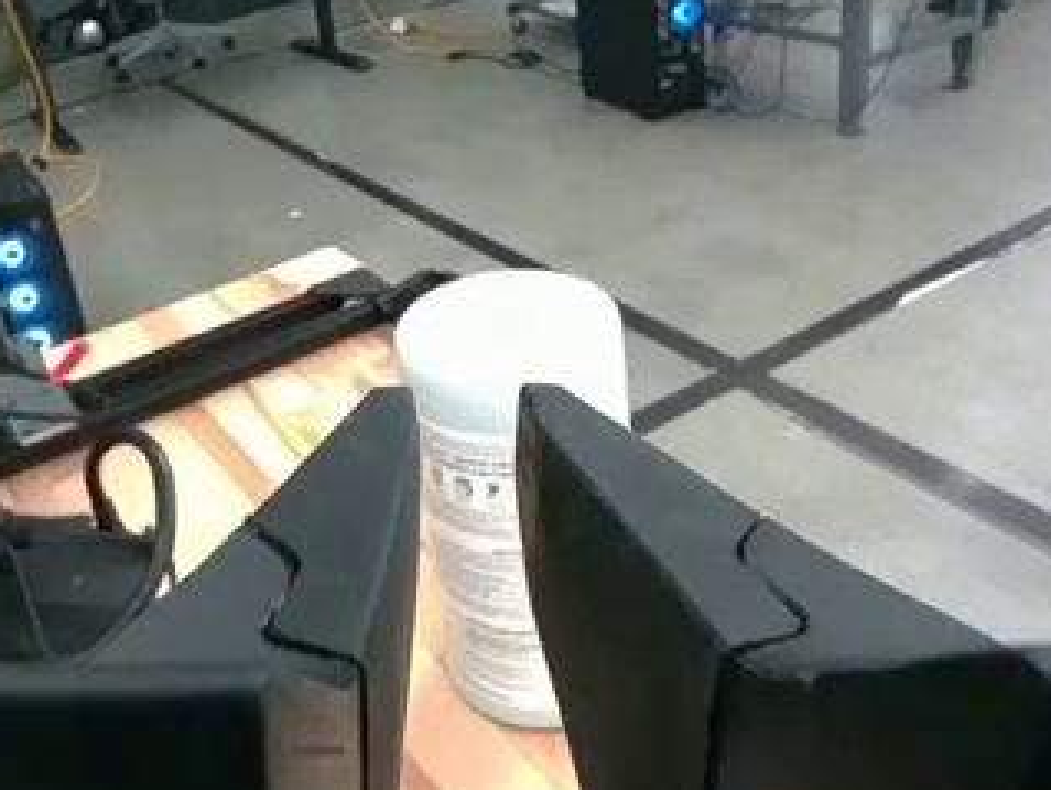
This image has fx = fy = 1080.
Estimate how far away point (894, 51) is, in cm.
361.8
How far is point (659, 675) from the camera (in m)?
0.07
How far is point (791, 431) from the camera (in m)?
2.12
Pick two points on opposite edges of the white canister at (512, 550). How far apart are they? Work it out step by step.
Actual size ~ 23.1 cm
Opposite edges: (512, 272), (512, 725)
Apparent size = 725 - 272 = 453 px
